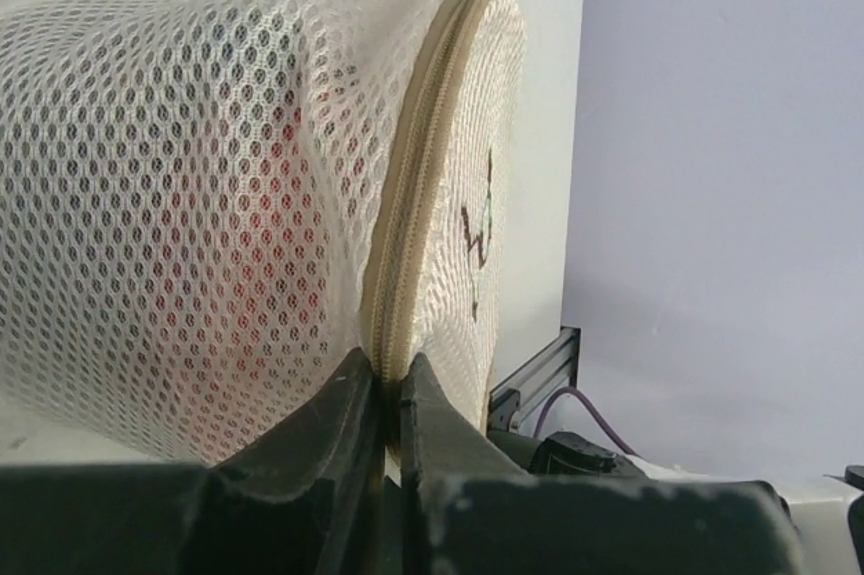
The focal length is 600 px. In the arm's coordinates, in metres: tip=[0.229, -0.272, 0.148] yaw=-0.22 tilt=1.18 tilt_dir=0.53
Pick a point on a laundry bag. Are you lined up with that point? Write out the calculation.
Laundry bag: at (206, 168)
Where the gripper would land if lowered straight down: (73, 300)
Offset right in the image ≈ -0.022 m (measured parallel to the ground, though from here the point appears right of the landing spot)
Offset up in the image ≈ 0.046 m
Image right, in the arm's axes = (cos(yaw), sin(yaw)) = (cos(-0.22), sin(-0.22)) = (0.976, -0.218)
Image up, in the arm's axes = (-sin(yaw), cos(yaw)) = (0.218, 0.976)
Move = offset right · image right + offset up · image up = -0.022 · (0.976, -0.218) + 0.046 · (0.218, 0.976) = (-0.011, 0.050) m
Target = tip + move = (0.229, -0.272) + (-0.011, 0.050) = (0.218, -0.222) m
Distance to move = √((-0.011)² + 0.050²) = 0.051 m
Lined up (within 0.02 m)? 0.051 ≥ 0.02, so no
